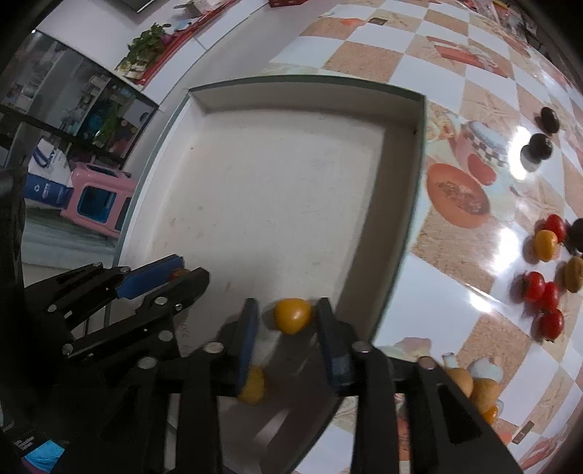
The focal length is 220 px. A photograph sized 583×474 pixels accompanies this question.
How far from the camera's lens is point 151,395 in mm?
48

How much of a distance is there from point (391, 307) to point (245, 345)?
87 millimetres

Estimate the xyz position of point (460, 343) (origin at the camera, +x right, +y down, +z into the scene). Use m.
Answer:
(0.109, 0.058, 0.099)

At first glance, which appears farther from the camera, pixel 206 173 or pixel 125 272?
pixel 206 173

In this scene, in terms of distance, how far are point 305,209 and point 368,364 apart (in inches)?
3.99

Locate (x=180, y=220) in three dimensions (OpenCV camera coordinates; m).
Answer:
(-0.092, -0.025, 0.178)

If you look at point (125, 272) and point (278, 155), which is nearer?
point (125, 272)

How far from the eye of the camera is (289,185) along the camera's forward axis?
0.148 m

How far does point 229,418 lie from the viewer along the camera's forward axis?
0.137 metres

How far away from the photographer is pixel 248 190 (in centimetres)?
15.8

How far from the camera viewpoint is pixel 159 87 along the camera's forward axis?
1.014 m

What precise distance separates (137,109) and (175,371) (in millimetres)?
1650

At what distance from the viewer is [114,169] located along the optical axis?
1086mm

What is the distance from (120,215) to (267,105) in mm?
1278

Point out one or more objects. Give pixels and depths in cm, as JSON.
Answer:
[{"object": "yellow tomato", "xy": [293, 315], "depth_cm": 11.1}, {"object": "checkered tablecloth", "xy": [437, 277], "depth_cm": 11.2}]

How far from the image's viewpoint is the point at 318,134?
0.147 m

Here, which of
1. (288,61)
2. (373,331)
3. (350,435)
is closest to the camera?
(373,331)

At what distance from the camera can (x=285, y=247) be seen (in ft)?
0.466
